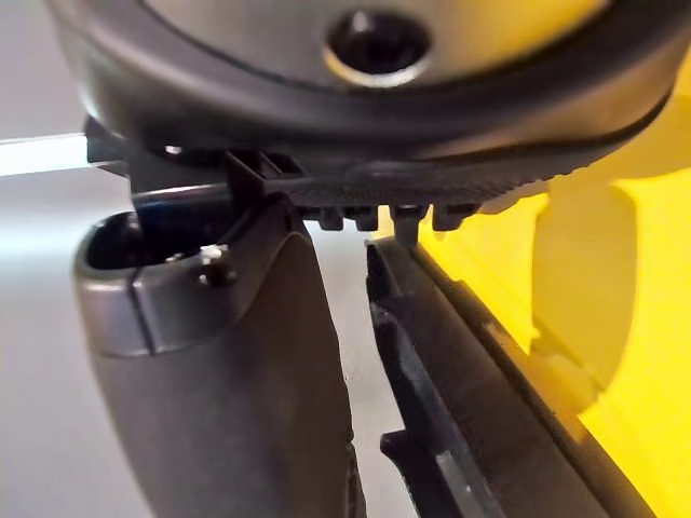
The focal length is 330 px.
(1) Pixel [671, 303] is how far from the camera?
1. 24.8 cm
2. 9.0 cm
3. 12.6 cm
4. 17.7 cm
Solution: 2.
(2) Looking at this photo, what's the depth of pixel [556, 100]?
1. 2.2 cm
2. 22.8 cm
3. 10.5 cm
4. 4.9 cm
Solution: 4.
(3) For pixel [446, 379] and pixel [583, 322], which is farther from the camera?
1. pixel [446, 379]
2. pixel [583, 322]
Solution: 2.
(4) Along the viewing direction, how far away is pixel [220, 381]?
1. 2.9 cm
2. 4.6 cm
Solution: 2.
(5) From the camera's point of view, is pixel [573, 245] more than 20 cm away?
1. No
2. Yes
Solution: 1.
(6) Pixel [633, 381] is how far from the camera?
1. 10.0 cm
2. 6.1 cm
Solution: 1.
